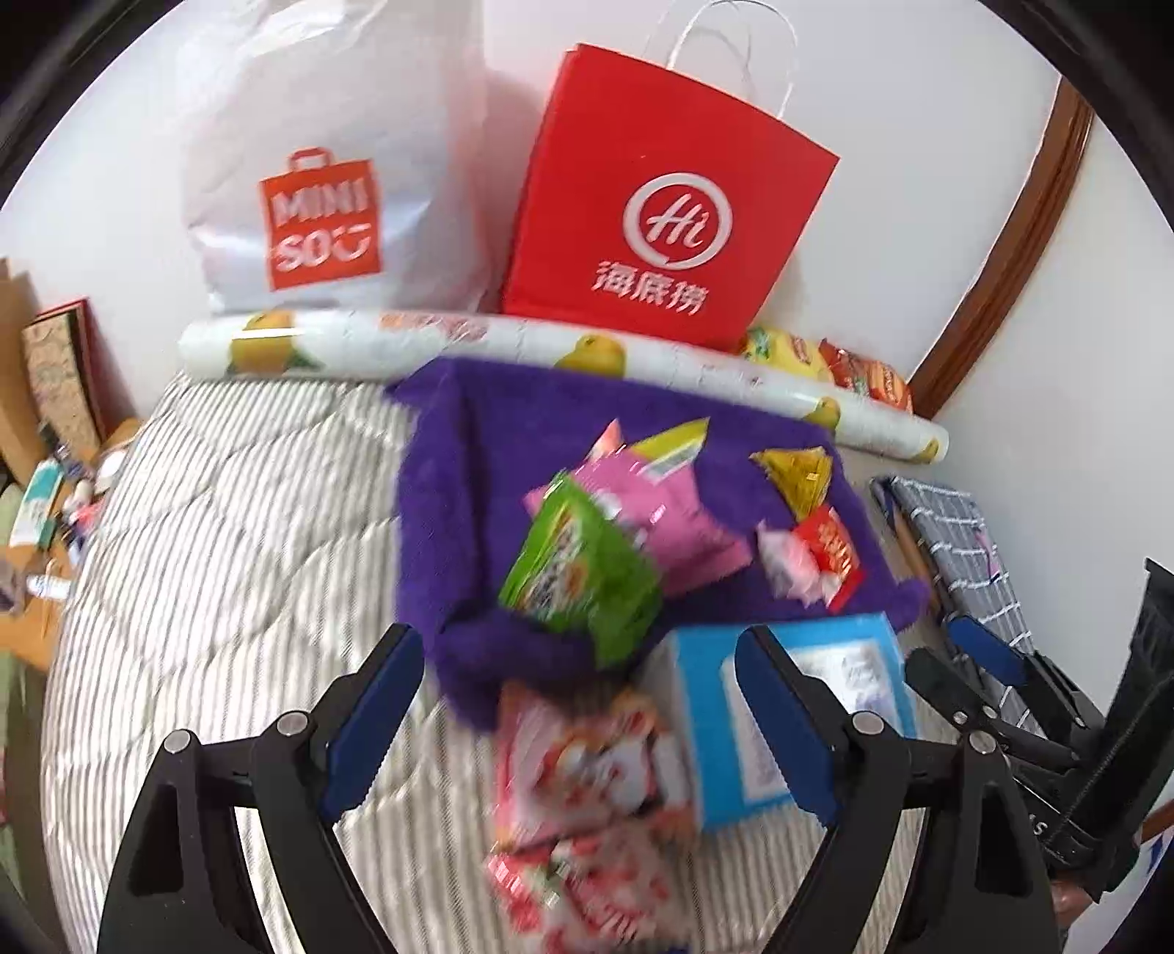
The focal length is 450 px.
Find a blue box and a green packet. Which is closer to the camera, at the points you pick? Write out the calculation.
Blue box: at (690, 680), depth ≈ 17.2 cm
Green packet: at (577, 574), depth ≈ 19.6 cm
Depths: 17.2 < 19.6
Closer to the camera: blue box
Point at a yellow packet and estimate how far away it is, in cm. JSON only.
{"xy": [800, 475], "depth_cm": 31.9}
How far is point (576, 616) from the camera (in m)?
0.195
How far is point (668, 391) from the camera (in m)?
0.345
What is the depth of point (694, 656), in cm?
17.9
